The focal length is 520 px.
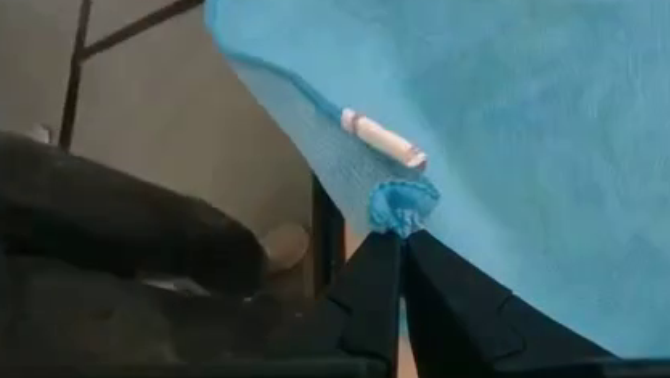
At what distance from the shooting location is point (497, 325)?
0.066 m

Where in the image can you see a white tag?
[383, 137]

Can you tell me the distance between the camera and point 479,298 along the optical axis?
0.240 feet

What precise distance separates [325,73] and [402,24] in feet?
0.193

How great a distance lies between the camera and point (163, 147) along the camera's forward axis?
4.738 ft

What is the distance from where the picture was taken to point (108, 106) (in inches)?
64.88

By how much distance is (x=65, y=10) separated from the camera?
6.503ft

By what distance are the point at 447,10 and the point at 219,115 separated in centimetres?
114.3

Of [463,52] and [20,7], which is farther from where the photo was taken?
[20,7]

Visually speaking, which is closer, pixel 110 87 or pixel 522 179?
pixel 522 179

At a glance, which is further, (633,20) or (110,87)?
(110,87)

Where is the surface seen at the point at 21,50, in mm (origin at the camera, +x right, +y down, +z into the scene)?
(-1225, -544, 2079)

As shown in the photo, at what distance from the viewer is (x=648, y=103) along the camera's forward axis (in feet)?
0.706

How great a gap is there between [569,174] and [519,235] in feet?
0.114

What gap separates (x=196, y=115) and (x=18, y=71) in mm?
1082

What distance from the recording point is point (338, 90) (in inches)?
10.45

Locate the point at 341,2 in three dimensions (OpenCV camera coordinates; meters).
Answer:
(0.004, -0.111, 0.306)

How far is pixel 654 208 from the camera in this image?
20.5 cm
